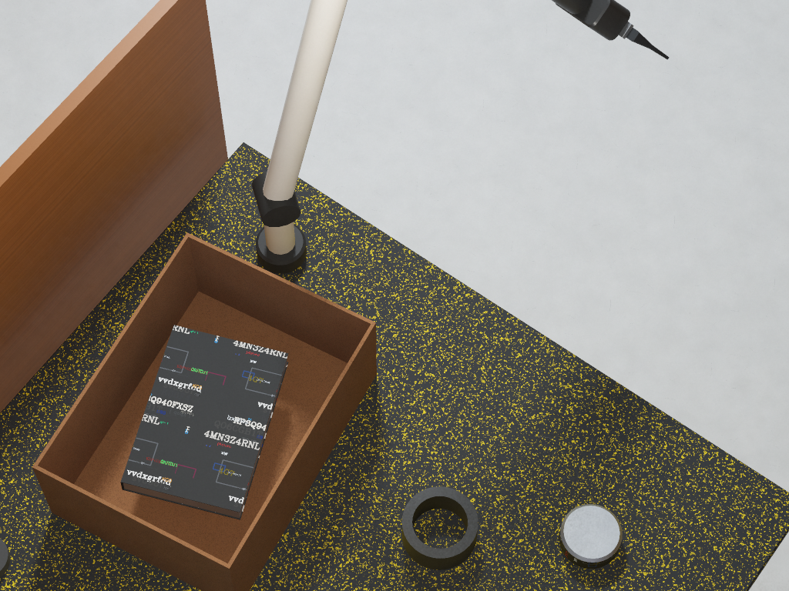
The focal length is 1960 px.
- depth to the surface at (203, 265): 2.79 m
- depth reading for the surface at (268, 211): 2.74 m
- spatial distance the book near (205, 422) to the can near (590, 536): 0.55 m
